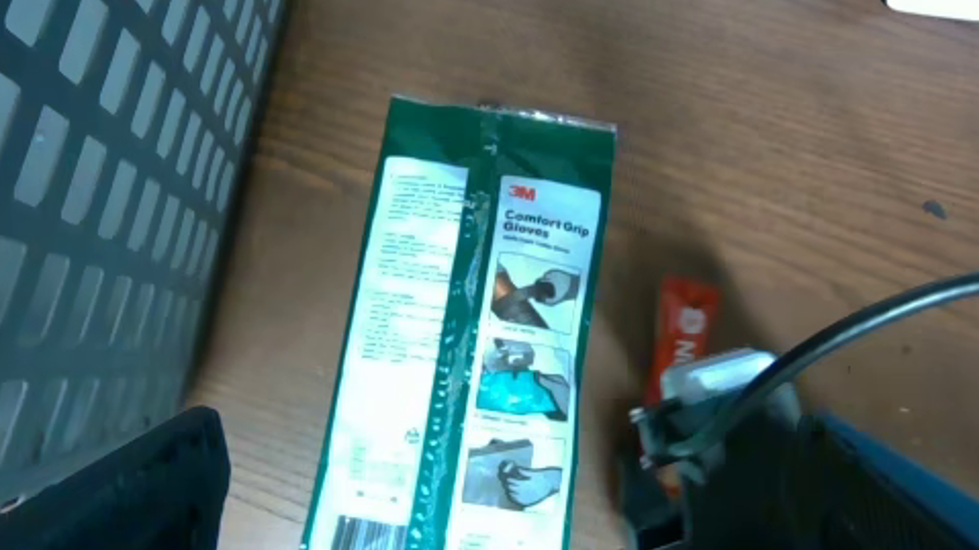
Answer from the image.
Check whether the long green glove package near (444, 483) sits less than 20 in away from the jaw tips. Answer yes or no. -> Yes
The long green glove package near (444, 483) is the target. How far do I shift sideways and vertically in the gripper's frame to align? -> Left: 1.1 in, down: 8.0 in
